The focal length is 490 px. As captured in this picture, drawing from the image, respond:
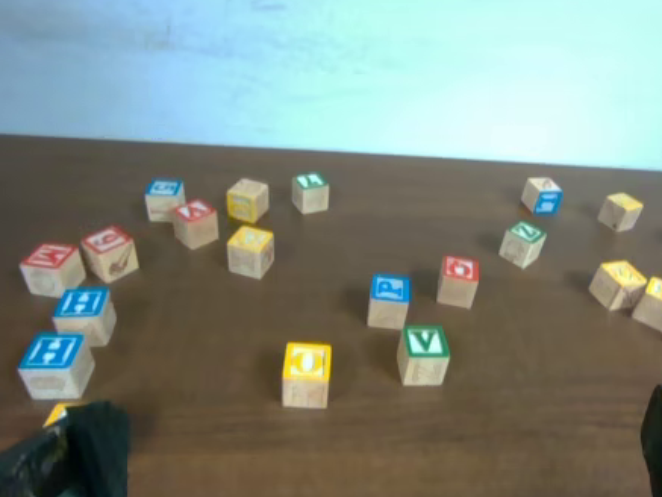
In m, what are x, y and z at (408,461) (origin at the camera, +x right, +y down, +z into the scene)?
(0.049, 0.134, 0.306)

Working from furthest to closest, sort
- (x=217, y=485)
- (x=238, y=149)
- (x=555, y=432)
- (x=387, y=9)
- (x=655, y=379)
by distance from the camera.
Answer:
(x=238, y=149) > (x=387, y=9) > (x=655, y=379) > (x=555, y=432) > (x=217, y=485)

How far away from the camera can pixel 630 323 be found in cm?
42.2

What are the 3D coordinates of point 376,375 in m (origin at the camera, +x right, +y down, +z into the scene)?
(0.034, 0.094, 0.364)

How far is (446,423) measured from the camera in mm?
330

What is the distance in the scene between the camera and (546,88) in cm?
62.0

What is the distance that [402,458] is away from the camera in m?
0.31

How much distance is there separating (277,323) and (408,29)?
1.274ft

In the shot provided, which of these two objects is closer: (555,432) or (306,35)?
(555,432)

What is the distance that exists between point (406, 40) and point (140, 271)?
399 mm

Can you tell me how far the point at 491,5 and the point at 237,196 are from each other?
369 millimetres

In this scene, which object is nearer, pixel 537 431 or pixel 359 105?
pixel 537 431

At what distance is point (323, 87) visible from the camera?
2.035 ft

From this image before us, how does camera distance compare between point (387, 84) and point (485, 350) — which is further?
point (387, 84)

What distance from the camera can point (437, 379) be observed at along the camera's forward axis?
35.6 centimetres

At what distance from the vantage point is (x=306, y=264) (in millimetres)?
471

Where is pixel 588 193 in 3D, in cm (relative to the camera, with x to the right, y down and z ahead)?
(33.7, -7.2, 61.7)

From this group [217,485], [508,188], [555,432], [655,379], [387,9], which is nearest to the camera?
[217,485]

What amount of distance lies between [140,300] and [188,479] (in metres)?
0.17

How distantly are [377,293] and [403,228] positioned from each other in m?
0.15

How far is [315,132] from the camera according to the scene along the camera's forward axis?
0.66m

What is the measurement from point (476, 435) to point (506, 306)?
14.7cm

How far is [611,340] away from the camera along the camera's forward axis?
404 mm
